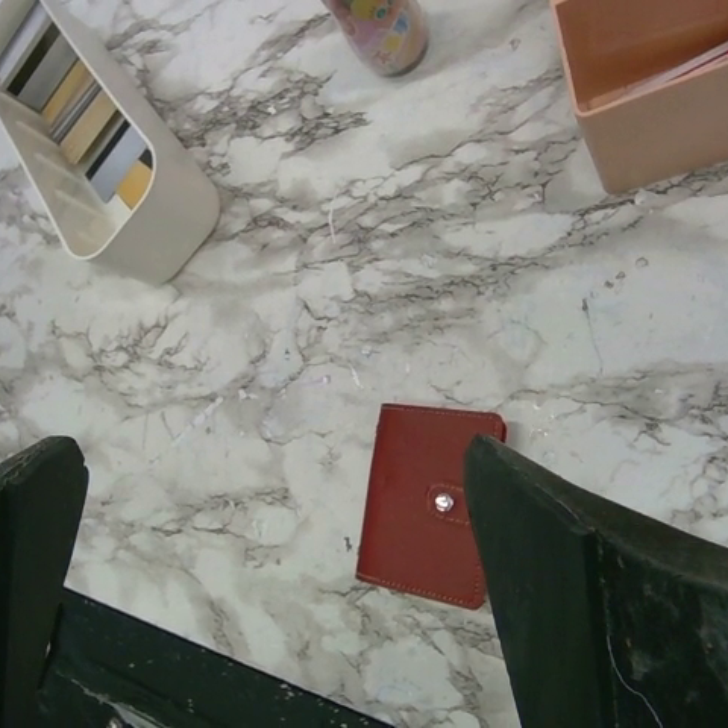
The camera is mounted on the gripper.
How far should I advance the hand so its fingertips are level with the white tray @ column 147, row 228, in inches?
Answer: 11.7 inches
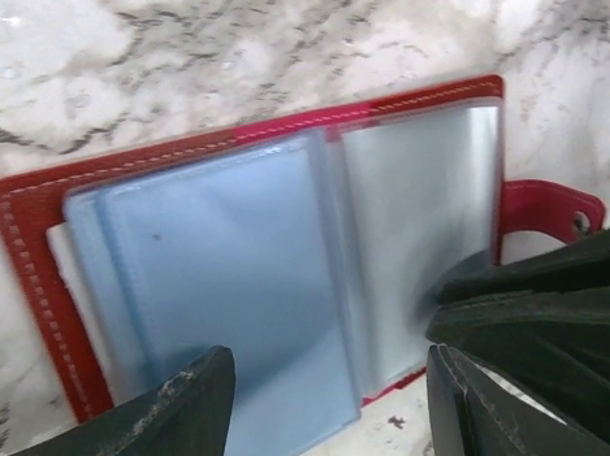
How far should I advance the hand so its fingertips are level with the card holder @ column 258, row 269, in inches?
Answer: 0.8 inches
